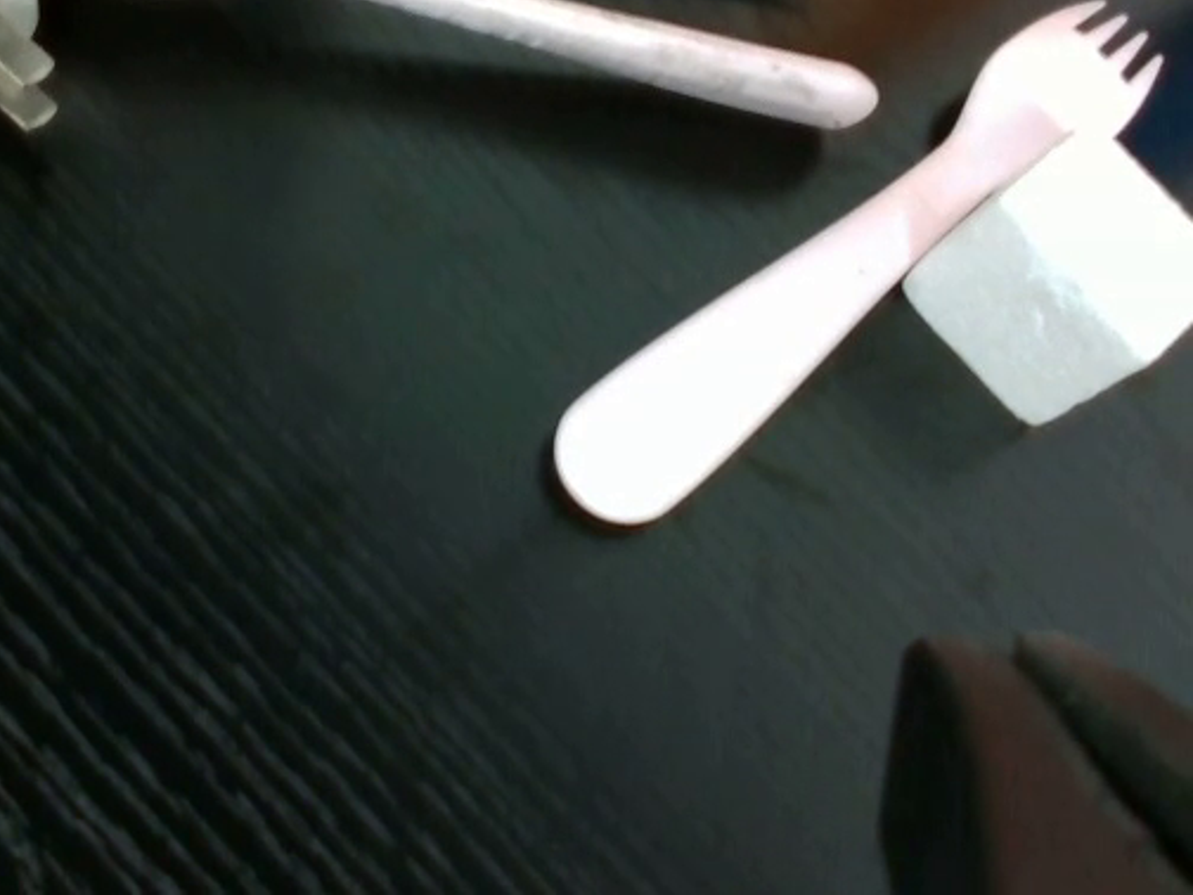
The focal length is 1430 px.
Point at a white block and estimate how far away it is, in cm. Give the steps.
Position in the image: (1059, 290)
Edges: (995, 197), (1144, 365)
Apparent size = sqrt((1144 - 995)^2 + (365 - 197)^2) = 225 px
Actual size: about 3.4 cm
Depth = focal length * actual size / apparent size = 1430 * 3.4 / 225 = 21.6 cm
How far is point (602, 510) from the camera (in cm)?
21.8
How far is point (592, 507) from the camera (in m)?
0.218
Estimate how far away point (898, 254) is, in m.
0.248
